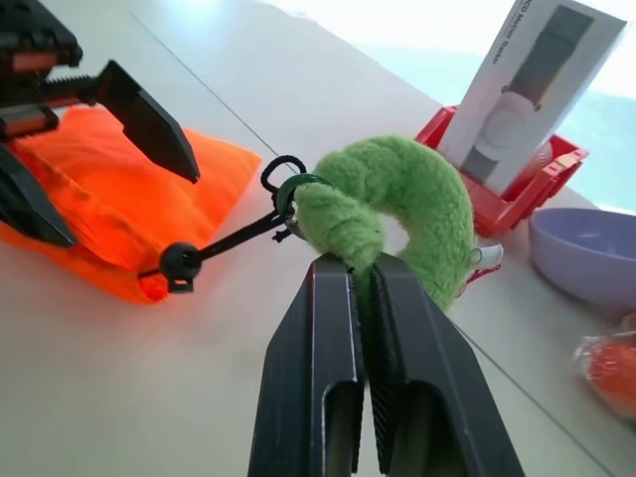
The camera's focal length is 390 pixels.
> Need depth of the surface at (118, 107) from the camera. (Unit: mm) Leave out the unit.
209
> Along the viewing direction, how far away is the surface at (112, 292)? (Unit: mm) Leave out the unit.
211
> Give me the depth of the surface at (121, 211). (Unit: mm) Leave out the unit.
222
> Let me know the depth of the surface at (238, 179). (Unit: mm) Leave out the unit.
300
> Could you estimate how far the surface at (184, 45) is from the camera? (Unit: mm) Leave out the unit.
520
> Which has the lower depth value, the surface at (200, 259) or the surface at (574, 163)?
surface at (200, 259)
> So how far is the surface at (121, 211) from the surface at (200, 259)? (Unit: mm) Leave out the unit.
70
